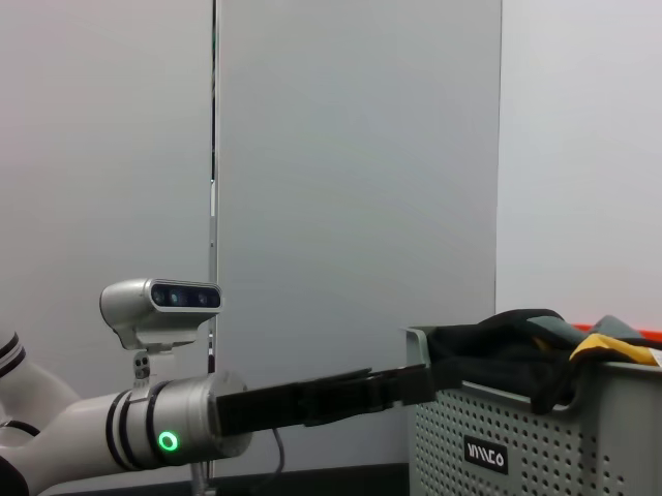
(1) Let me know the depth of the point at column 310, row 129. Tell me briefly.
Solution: Depth: 30.3 inches.
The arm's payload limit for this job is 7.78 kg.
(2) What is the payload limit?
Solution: The payload limit is 7.78 kg.
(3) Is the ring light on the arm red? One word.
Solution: Green
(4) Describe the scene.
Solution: A pale robot arm with a mounted camera and a black gripper reaches in from the left. On the right is a perforated container with fabric draped over its rim. Plain light panels fill the background.
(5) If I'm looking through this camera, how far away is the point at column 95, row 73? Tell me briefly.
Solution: Approximately 27.6 inches.
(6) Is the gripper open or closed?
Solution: Unclear from this side view
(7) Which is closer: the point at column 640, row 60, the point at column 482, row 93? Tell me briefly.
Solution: The point at column 640, row 60 is closest.
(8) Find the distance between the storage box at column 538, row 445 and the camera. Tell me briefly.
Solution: The camera is 17.4 inches from the storage box at column 538, row 445.
